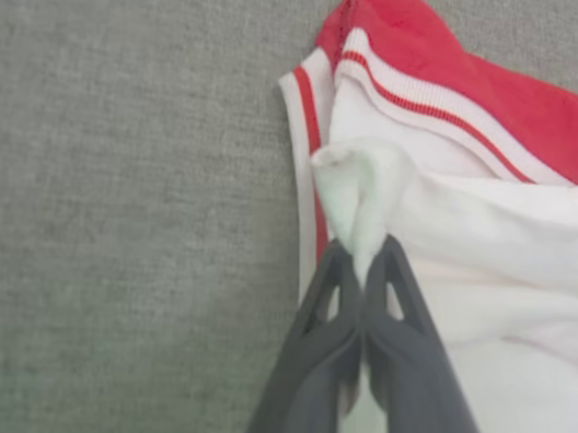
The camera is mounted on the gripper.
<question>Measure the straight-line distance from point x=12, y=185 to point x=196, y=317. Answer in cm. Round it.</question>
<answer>about 5 centimetres</answer>
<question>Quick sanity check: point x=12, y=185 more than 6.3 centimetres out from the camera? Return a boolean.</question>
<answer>true</answer>
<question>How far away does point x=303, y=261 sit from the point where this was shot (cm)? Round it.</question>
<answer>about 15 centimetres</answer>
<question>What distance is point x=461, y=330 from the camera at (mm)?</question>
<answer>about 143 millimetres</answer>
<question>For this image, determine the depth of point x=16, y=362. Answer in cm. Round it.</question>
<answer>about 13 centimetres</answer>
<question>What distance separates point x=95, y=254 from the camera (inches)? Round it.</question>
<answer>about 5 inches</answer>
